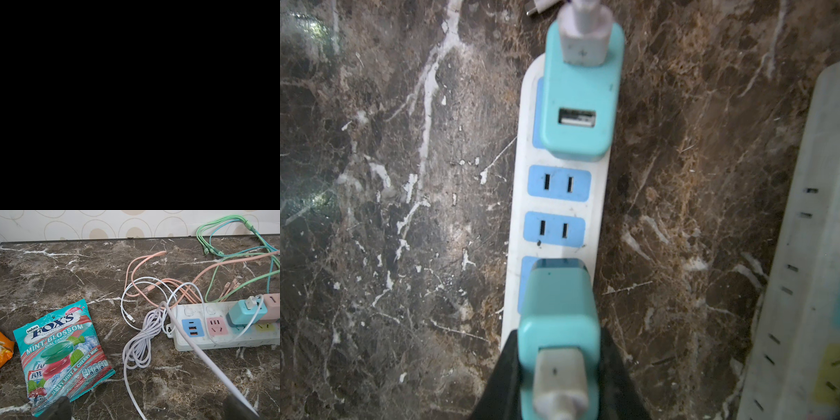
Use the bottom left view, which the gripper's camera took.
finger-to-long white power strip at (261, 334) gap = 26 cm
